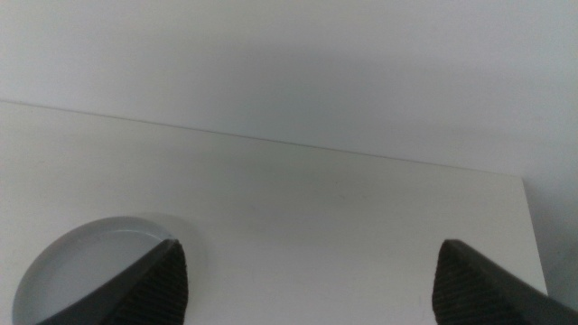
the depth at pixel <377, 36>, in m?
0.519 meters.
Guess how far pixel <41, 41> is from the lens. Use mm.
614 millimeters.
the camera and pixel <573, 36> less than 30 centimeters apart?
No.
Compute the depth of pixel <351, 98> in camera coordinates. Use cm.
58.7 centimeters.
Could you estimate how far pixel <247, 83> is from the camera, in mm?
600 millimeters.
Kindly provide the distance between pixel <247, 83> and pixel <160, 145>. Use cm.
18.4 centimeters.
